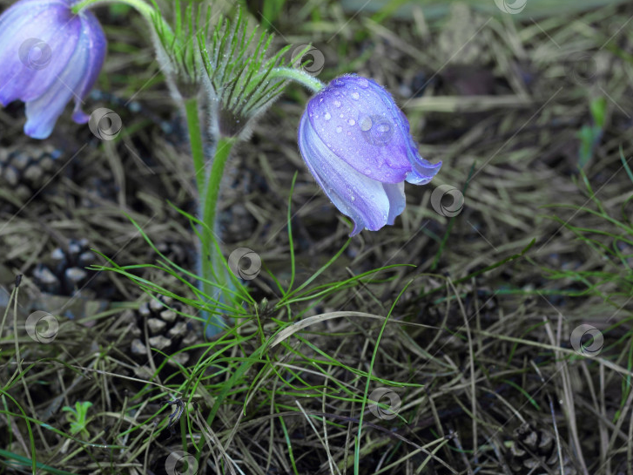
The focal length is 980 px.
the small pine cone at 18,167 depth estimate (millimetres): 427
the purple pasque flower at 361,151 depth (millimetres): 322
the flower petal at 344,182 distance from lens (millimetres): 328
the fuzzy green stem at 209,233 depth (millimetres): 366
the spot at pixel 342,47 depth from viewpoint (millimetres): 500
